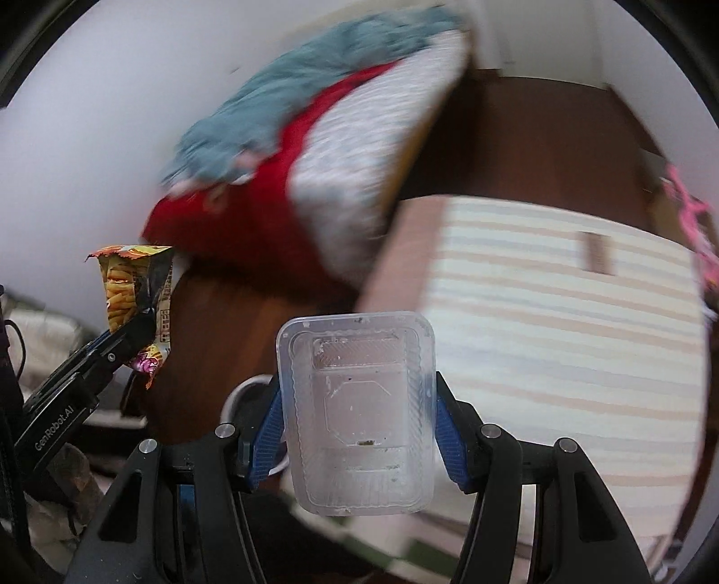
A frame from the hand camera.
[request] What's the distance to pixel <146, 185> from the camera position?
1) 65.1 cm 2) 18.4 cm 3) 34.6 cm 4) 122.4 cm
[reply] 4
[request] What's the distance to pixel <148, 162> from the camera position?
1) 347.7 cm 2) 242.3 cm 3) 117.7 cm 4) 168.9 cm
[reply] 3
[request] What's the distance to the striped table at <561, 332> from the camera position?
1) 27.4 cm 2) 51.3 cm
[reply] 1
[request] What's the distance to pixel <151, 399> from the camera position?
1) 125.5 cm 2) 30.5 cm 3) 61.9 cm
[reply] 1
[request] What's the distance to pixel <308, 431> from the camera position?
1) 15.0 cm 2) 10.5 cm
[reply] 2
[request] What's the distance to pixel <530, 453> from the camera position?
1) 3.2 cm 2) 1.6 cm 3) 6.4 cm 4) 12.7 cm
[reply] 3
